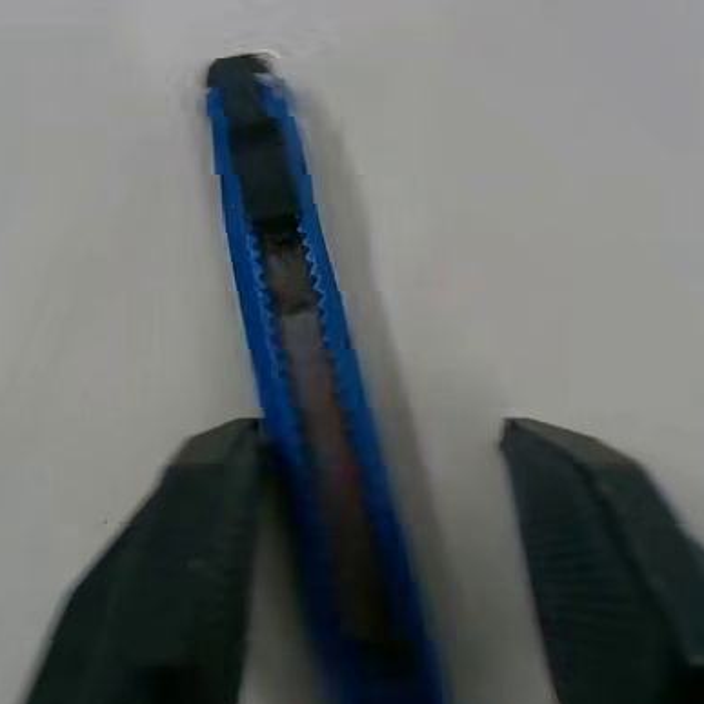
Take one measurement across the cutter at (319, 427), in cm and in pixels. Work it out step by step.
Physical size: about 1.5 cm
Edges: (267, 441), (371, 414)
Apparent size = sqrt((371 - 267)^2 + (441 - 414)^2) = 107 px
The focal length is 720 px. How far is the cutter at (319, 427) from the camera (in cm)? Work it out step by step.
Distance = focal length * physical size / apparent size = 720 * 1.5 / 107 = 10.1 cm
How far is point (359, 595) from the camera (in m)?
0.095
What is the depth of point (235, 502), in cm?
7.9
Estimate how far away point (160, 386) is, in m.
0.112
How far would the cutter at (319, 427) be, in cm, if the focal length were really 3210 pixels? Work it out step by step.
Distance = focal length * physical size / apparent size = 3210 * 1.5 / 107 = 45.0 cm
